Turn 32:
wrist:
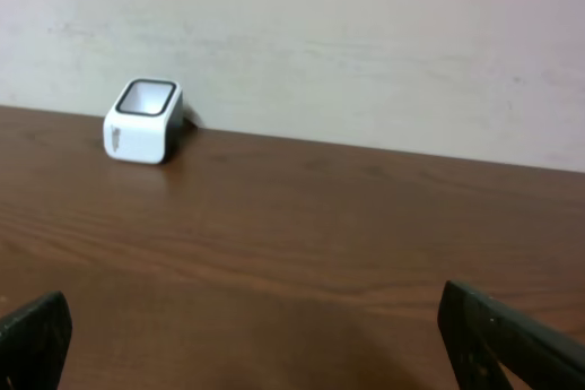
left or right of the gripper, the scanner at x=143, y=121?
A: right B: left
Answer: B
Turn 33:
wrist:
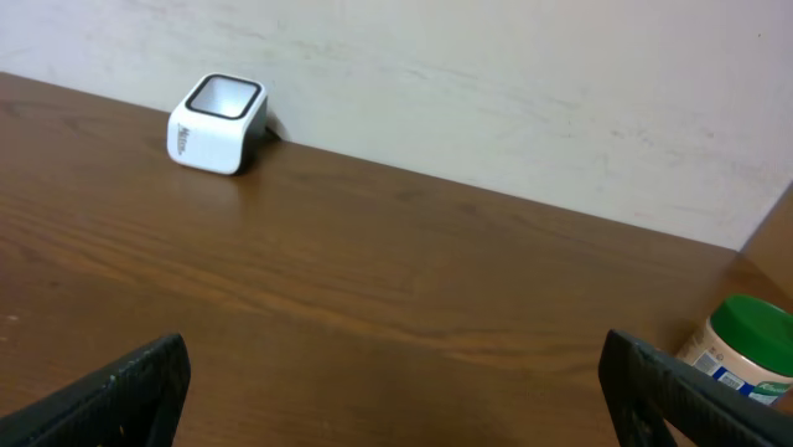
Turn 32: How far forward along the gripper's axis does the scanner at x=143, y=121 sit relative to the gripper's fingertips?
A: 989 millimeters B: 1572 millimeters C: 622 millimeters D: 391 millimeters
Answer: D
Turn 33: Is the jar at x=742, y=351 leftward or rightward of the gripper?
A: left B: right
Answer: B
